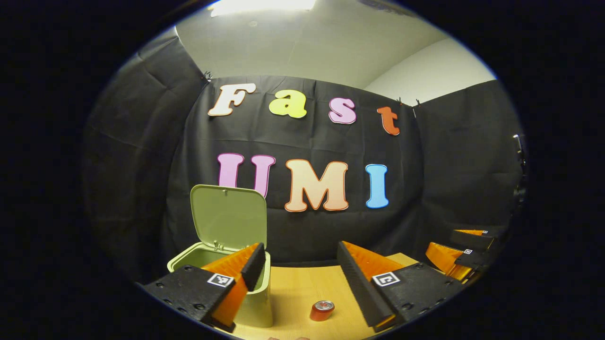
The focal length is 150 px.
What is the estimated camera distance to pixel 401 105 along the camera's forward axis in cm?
87.2

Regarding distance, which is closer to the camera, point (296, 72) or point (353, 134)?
point (353, 134)

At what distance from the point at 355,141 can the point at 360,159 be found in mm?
123

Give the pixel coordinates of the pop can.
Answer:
(322, 311)

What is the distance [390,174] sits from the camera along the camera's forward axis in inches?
30.08

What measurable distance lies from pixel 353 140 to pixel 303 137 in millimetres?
283

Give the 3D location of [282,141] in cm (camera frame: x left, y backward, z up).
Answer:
(9.9, -73.2, 17.1)

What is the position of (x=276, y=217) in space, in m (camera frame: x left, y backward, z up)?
(0.125, -0.674, -0.247)

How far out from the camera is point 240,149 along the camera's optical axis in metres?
0.690

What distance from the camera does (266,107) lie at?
751 millimetres

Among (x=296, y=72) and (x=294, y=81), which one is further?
(x=296, y=72)

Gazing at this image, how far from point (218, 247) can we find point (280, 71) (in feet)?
7.254

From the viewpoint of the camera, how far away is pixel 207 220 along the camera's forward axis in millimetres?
282

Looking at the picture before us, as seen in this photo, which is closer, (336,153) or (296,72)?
(336,153)

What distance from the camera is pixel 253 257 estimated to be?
0.103 m

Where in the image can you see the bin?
[257, 301]

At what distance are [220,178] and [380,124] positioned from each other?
100.4cm

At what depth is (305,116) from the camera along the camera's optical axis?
2.553ft

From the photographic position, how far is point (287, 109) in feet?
2.526
